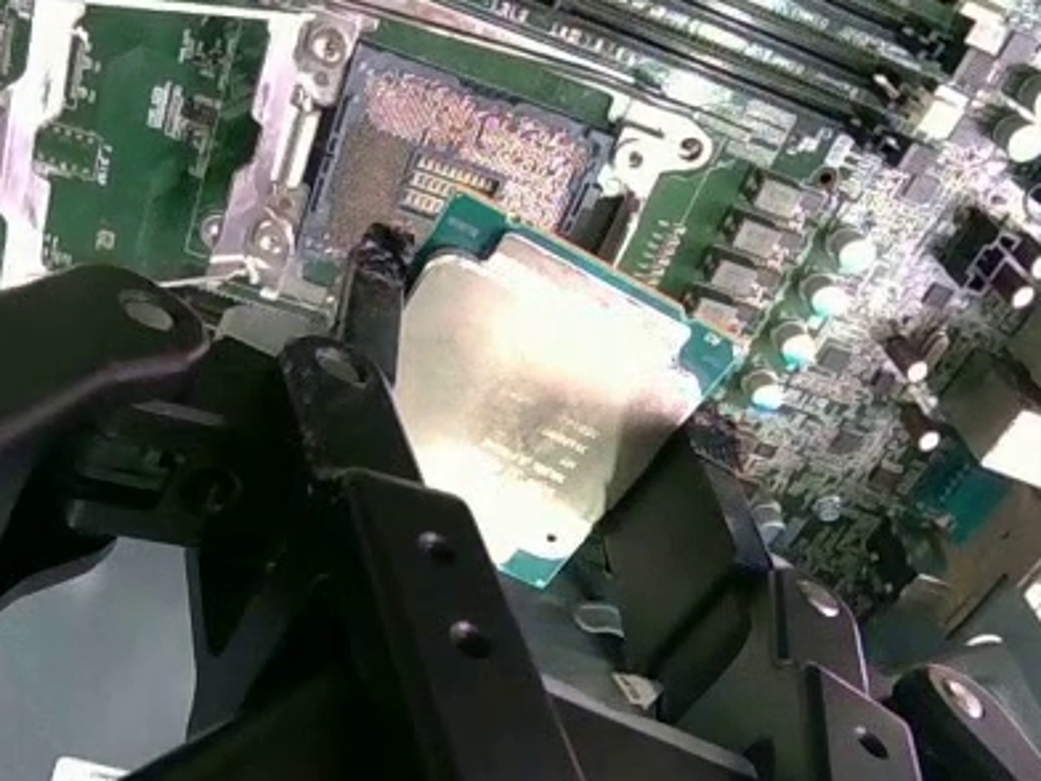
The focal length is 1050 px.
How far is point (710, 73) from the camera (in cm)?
22.4
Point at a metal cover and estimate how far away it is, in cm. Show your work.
Location: (548, 373)
Edges: (403, 317), (642, 472)
Span in the image = sqrt((642 - 403)^2 + (472 - 317)^2) = 285 px
True span: about 4.1 cm
Distance = focal length * true span / span in the image = 1050 * 4.1 / 285 = 15.1 cm
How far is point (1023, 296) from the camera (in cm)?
24.2
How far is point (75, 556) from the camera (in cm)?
10.4
